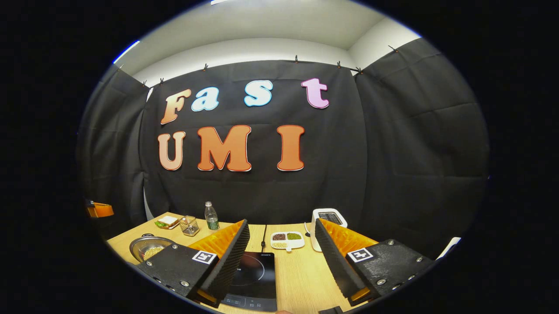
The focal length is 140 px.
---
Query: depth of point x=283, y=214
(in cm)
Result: Estimated at 79 cm.
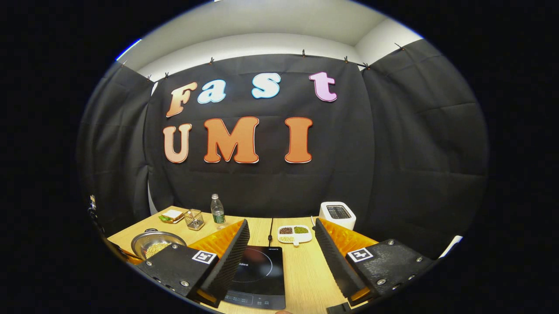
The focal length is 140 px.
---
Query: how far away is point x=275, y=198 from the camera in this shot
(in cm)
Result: Maybe 79 cm.
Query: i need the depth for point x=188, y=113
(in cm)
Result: 74 cm or so.
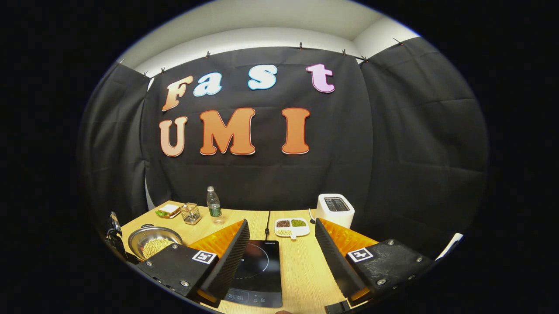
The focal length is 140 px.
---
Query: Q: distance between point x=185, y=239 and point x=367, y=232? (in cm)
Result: ~110 cm
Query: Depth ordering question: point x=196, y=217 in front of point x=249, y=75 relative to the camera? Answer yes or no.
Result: yes
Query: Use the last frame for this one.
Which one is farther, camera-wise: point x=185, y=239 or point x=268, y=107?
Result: It's point x=268, y=107.
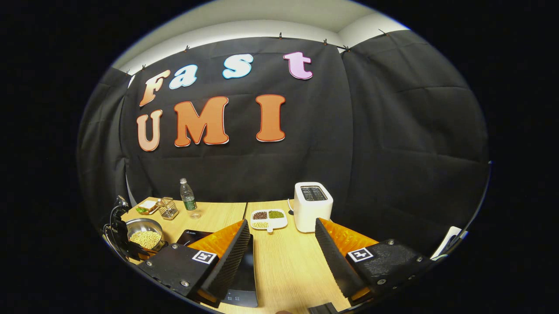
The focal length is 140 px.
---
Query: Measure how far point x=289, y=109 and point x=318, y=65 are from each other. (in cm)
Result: My estimate is 45 cm.
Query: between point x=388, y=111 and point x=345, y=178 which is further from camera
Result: Point x=345, y=178, I'd say.
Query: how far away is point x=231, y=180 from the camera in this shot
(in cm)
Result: Estimated at 74 cm.
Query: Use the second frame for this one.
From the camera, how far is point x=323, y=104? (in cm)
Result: About 78 cm from the camera.
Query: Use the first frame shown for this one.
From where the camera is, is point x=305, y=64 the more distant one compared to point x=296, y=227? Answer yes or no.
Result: yes
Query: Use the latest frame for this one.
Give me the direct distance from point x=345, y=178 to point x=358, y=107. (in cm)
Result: My estimate is 54 cm.
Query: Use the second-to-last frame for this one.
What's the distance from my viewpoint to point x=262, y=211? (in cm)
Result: Looks like 73 cm.
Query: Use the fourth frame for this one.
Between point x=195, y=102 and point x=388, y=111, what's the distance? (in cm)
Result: ~109 cm
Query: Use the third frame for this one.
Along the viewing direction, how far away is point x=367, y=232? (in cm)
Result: I'd estimate 72 cm.
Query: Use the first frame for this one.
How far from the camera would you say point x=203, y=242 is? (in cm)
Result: It's roughly 8 cm from the lens.
